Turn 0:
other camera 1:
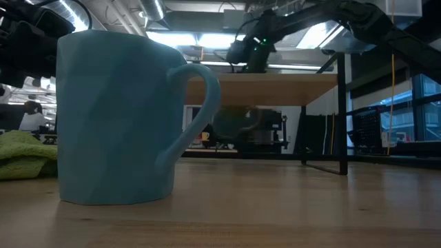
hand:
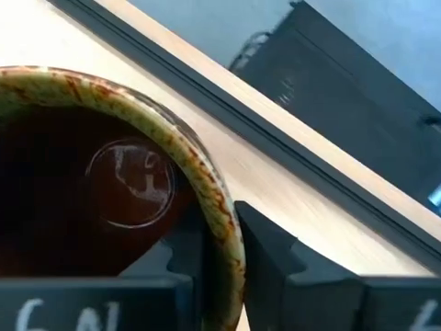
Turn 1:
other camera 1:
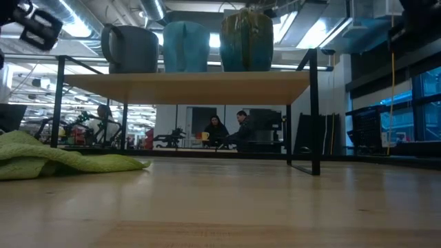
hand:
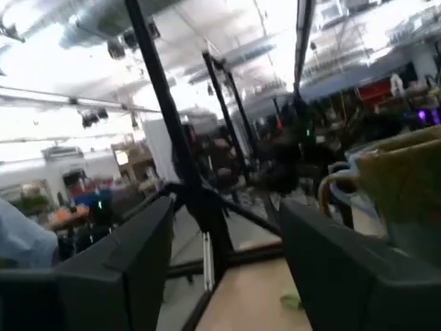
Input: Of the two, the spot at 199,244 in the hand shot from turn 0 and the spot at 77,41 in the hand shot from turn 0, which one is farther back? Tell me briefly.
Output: It's the spot at 77,41 in the hand shot from turn 0.
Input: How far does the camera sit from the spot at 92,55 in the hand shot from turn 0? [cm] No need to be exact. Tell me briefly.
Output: About 25 cm.
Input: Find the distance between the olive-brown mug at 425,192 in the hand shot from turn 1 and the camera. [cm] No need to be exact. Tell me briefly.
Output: Its depth is about 23 cm.
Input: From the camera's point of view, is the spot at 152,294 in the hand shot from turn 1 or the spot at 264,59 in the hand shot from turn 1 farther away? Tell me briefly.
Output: The spot at 264,59 in the hand shot from turn 1 is deeper.
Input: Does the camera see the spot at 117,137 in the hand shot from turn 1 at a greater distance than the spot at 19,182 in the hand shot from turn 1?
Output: yes
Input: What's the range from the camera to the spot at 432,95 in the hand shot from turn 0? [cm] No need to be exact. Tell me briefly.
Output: The depth is 84 cm.
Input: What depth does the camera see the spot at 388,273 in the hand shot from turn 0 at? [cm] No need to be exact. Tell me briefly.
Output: It's about 24 cm away.
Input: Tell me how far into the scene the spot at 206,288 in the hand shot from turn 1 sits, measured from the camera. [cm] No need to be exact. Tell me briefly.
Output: Depth: 76 cm.
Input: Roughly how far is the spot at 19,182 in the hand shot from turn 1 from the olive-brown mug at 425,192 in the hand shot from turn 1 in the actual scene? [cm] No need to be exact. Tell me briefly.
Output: About 519 cm, straight-line.
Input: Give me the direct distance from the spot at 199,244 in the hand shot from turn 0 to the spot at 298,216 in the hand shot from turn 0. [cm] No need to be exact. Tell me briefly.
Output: Somewhere around 19 cm.
